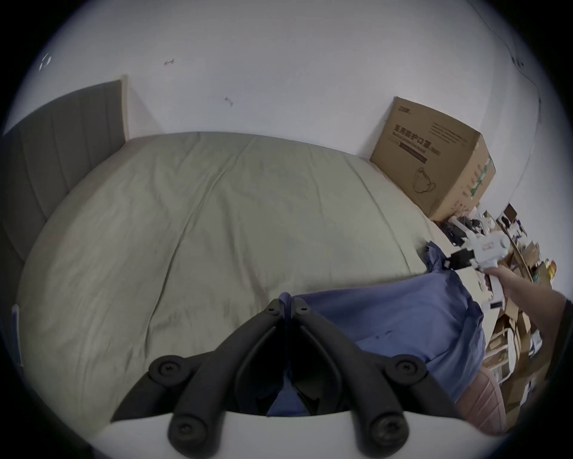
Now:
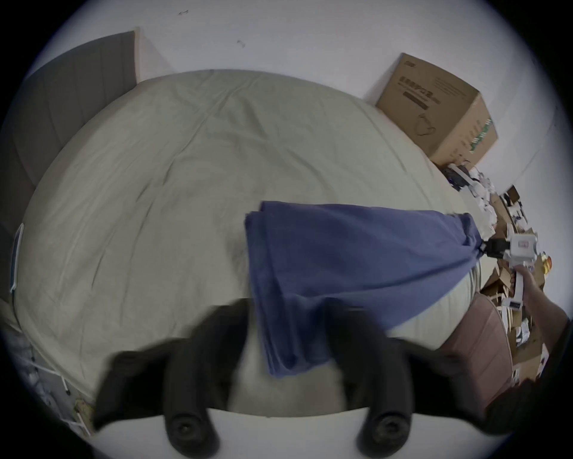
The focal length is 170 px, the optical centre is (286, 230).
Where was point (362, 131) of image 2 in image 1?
[361, 224]
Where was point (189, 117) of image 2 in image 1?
[159, 239]
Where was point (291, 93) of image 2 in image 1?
[280, 173]
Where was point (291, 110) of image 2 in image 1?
[278, 213]
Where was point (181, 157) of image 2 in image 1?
[155, 321]
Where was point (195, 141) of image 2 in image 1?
[166, 293]
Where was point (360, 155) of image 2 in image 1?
[359, 276]
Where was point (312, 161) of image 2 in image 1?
hidden
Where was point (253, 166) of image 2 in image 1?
hidden
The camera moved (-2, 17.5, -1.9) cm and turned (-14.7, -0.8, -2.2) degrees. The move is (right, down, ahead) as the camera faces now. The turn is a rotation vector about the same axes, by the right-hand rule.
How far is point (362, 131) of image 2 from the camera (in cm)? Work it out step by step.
Match in image 1: (361, 224)
Lens distortion: too large to triangulate
Depth ≈ 41.2 cm
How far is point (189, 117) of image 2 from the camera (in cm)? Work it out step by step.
Match in image 1: (159, 239)
Lens distortion: too large to triangulate
Depth ≈ 26.0 cm
